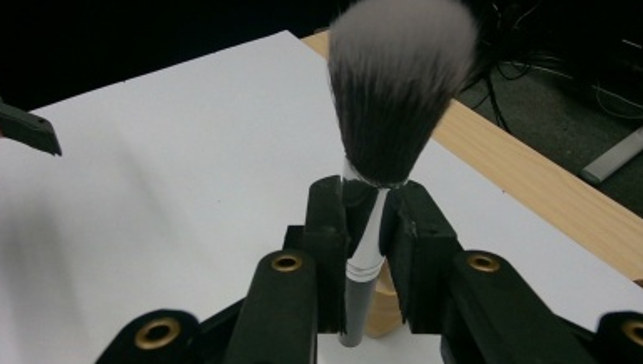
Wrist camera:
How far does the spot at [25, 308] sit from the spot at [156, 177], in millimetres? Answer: 144 mm
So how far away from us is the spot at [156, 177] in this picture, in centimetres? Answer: 36.5 cm
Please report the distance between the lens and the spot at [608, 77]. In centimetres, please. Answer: 161.6 cm
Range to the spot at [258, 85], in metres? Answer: 0.468 m
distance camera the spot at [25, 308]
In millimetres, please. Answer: 278 mm
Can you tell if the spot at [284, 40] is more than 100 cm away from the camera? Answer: no
